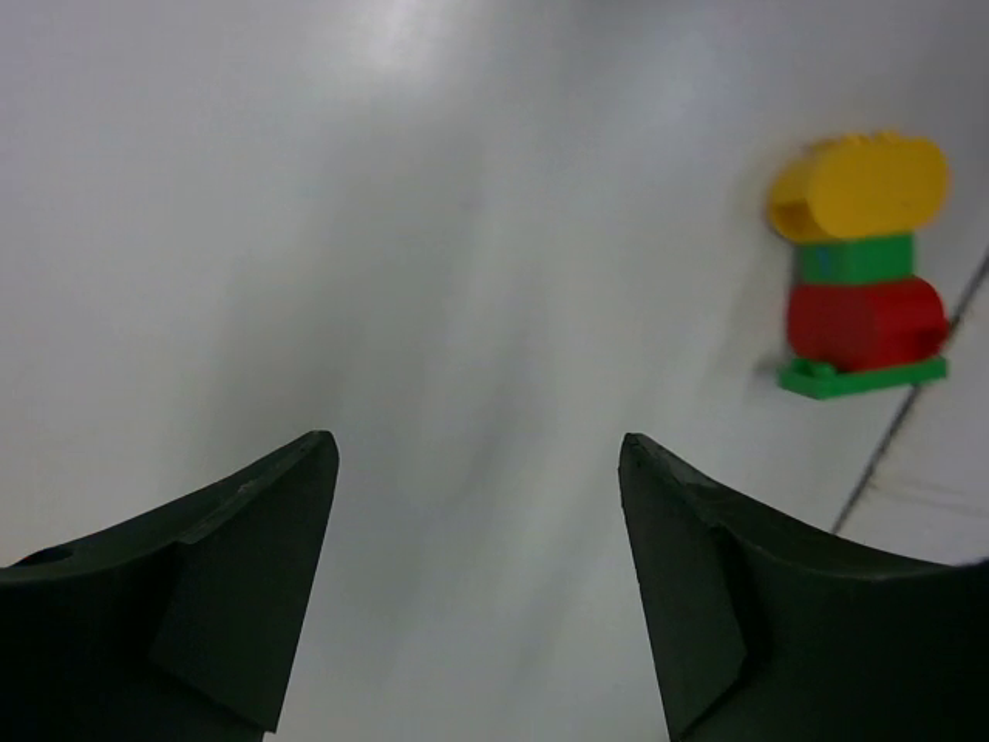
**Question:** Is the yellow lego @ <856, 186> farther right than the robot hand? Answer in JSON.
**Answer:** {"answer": true}

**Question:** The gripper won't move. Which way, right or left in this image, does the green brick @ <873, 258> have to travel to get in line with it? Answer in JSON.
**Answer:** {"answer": "left"}

